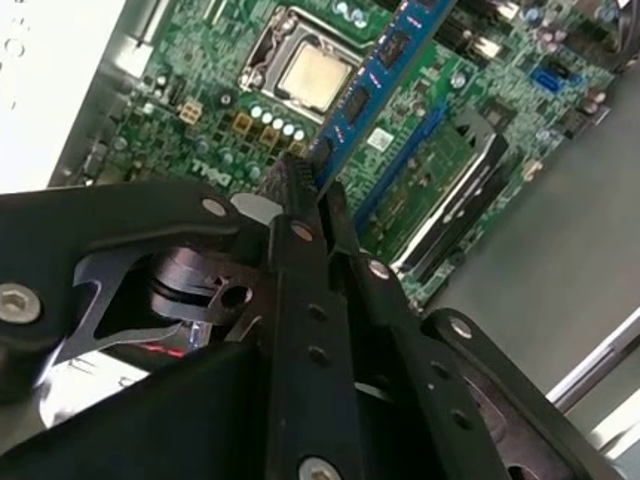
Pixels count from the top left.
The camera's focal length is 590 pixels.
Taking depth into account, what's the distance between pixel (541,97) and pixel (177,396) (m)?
0.339 m.
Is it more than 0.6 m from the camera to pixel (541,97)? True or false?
False.
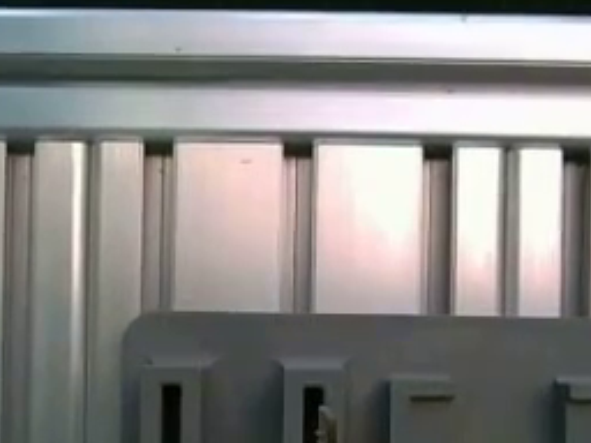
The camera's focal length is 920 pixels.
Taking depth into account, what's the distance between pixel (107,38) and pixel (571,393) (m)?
0.161 m.
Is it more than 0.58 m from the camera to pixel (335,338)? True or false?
False.
